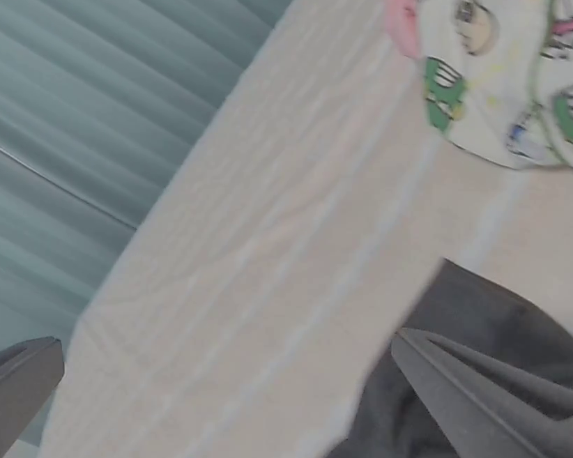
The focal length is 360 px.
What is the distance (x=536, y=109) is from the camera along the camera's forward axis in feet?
0.475

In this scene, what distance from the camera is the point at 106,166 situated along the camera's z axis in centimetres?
128.7

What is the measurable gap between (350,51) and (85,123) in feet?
3.754

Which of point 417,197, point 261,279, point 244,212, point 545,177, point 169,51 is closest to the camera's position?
point 545,177

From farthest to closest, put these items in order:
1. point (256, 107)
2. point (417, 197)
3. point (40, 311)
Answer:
point (40, 311) → point (256, 107) → point (417, 197)

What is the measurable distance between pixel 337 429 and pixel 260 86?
69.5cm

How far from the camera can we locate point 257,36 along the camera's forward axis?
4.232 feet

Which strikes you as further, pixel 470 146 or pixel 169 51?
pixel 169 51

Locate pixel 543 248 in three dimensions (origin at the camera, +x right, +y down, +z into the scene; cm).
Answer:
(12.6, 1.4, 16.4)

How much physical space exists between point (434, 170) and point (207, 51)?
1.249m

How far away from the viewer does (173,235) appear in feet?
2.315

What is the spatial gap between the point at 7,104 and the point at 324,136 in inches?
52.01

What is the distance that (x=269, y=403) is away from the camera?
26.3cm

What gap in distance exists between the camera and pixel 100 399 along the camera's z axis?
0.552m

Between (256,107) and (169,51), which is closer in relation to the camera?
(256,107)

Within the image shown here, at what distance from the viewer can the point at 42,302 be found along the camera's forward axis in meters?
1.430

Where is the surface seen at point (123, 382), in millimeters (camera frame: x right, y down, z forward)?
(-239, 245, 509)

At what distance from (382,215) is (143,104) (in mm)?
1238

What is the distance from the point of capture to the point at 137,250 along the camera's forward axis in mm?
936

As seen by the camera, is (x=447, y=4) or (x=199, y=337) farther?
(x=199, y=337)

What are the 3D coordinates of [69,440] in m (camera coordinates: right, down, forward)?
(-0.386, 0.422, 0.572)

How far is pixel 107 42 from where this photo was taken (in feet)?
3.629

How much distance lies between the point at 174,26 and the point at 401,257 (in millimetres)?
1299
